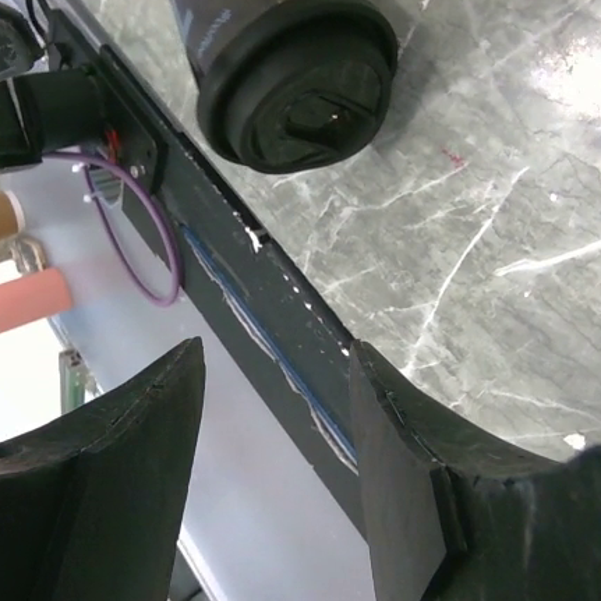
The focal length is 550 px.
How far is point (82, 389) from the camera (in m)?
0.870
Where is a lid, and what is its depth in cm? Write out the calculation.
Location: (308, 103)
Edges: (253, 167), (369, 30)
Size in the image = √((369 - 253)² + (167 - 30)²) = 180 px
True size ≈ 7.1 cm
Depth = focal length · true size / size in the image = 550 · 7.1 / 180 = 21.7 cm
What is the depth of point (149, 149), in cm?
43.0
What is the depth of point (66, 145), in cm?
45.4
